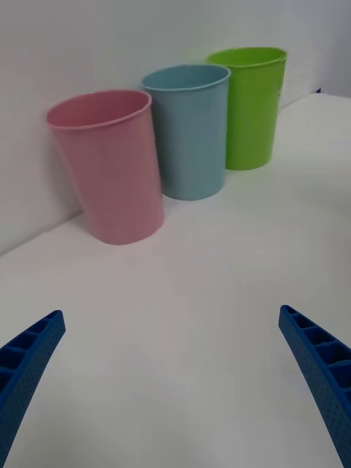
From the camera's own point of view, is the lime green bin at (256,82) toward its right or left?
Right
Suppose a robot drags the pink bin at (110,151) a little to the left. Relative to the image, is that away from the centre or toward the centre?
Away from the centre
